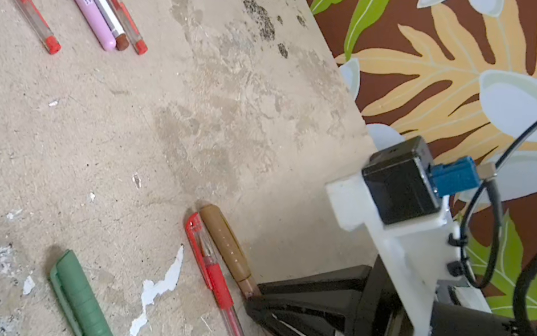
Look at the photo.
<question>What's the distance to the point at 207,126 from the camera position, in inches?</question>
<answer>roughly 13.0 inches</answer>
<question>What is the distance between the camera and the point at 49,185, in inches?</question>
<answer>roughly 7.6 inches</answer>
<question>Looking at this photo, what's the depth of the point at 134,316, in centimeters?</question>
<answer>roughly 20.6 centimeters</answer>
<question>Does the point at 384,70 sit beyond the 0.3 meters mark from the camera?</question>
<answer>yep</answer>
